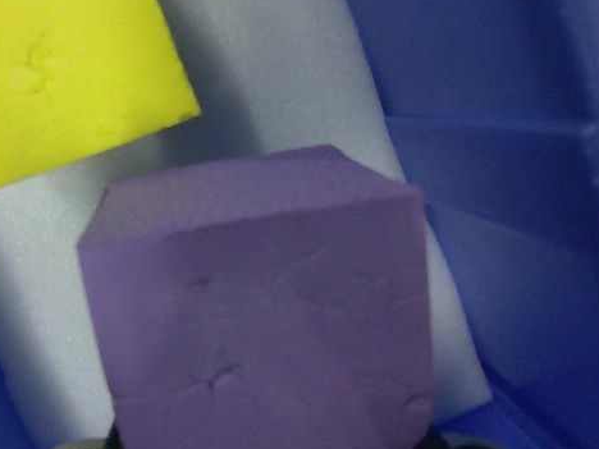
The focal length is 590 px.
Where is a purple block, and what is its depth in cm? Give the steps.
Pixel: (257, 285)
Edges: (98, 335), (428, 316)
Apparent size = √((428 − 98)² + (335 − 316)²) = 331 px
Actual size ≈ 5.8 cm
Distance = focal length × actual size ÷ apparent size = 590 × 5.8 ÷ 331 = 10.3 cm
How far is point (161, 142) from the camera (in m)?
0.214
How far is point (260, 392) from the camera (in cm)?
10.6
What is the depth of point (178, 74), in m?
0.148
